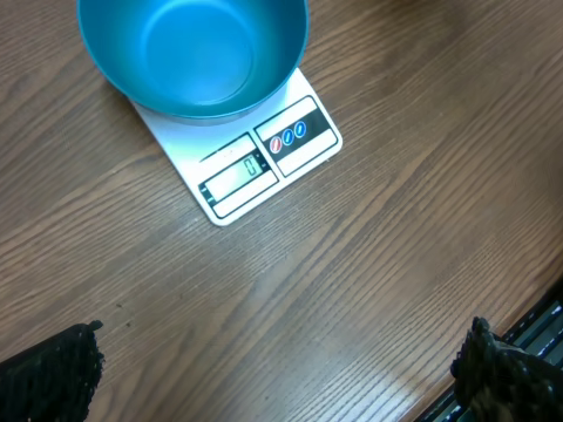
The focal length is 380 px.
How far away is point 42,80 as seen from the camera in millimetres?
357

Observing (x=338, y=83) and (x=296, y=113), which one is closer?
(x=296, y=113)

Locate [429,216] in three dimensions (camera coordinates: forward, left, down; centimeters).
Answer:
(39.9, -15.7, 0.6)

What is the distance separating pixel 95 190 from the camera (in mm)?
351

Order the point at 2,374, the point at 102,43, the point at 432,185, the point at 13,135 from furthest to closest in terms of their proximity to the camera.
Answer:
the point at 432,185, the point at 13,135, the point at 102,43, the point at 2,374

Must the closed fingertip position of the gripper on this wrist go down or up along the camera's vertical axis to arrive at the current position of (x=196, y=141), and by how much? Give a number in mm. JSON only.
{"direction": "up", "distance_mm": 97}

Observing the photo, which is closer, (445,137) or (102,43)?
(102,43)

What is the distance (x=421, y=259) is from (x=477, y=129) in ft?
0.535

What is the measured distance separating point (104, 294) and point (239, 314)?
12.2cm

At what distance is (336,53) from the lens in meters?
0.407

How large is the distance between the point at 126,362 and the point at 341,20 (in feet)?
1.330

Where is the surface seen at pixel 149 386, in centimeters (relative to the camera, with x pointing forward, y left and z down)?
(33.7, 11.7, 15.6)

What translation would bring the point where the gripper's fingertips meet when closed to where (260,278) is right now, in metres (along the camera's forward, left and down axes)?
(0.269, 0.020, 0.031)

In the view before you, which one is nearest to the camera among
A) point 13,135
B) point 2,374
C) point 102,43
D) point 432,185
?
point 2,374

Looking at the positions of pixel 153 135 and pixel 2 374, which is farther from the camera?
pixel 153 135

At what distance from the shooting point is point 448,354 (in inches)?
15.07

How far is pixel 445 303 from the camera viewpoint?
390 mm

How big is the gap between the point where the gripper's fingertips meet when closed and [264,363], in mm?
282

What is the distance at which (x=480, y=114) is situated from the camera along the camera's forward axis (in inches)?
16.72

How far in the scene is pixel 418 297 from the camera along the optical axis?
386mm

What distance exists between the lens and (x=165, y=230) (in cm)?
35.7

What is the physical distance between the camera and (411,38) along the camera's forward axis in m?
0.424

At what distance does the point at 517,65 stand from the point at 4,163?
55.2cm

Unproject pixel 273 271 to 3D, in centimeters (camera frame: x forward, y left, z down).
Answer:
(36.7, 0.7, 5.8)

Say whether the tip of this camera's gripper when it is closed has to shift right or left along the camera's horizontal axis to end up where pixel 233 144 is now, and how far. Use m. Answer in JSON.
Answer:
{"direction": "left", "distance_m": 0.044}

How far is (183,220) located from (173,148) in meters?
0.068

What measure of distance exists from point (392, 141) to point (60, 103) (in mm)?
329
